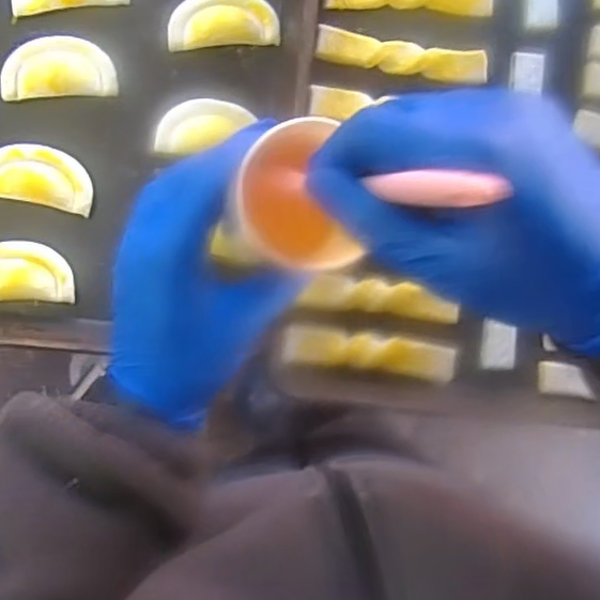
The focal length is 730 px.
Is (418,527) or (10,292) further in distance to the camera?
(10,292)

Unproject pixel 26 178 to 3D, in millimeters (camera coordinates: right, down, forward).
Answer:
(-206, -92, 530)

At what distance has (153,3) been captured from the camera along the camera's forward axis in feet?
1.774

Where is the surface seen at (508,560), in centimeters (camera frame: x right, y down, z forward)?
(8.1, 10.1, 29.9)

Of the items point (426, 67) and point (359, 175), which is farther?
point (426, 67)

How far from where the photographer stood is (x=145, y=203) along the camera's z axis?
1.242ft

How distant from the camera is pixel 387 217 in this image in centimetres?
26.9

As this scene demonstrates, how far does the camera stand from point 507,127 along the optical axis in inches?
10.13

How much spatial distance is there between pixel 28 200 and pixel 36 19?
13.8 centimetres

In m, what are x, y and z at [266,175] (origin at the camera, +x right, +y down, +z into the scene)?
(-0.017, -0.062, 0.356)

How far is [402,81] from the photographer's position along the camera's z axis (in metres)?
0.576

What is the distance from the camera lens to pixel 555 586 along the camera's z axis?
293 mm

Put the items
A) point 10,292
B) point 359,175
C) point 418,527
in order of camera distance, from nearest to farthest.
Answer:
point 359,175 < point 418,527 < point 10,292

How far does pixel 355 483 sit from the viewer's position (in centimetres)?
32.1

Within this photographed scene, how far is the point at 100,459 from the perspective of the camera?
33.5cm

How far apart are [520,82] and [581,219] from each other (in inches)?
14.51

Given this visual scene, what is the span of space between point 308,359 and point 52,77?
0.944 ft

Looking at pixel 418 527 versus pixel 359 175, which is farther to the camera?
pixel 418 527

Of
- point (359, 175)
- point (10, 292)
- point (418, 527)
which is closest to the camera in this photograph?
point (359, 175)

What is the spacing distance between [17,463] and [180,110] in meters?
0.301

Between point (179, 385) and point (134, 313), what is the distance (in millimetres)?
42

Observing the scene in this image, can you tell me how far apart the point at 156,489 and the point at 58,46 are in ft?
1.139

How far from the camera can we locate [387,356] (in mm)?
585
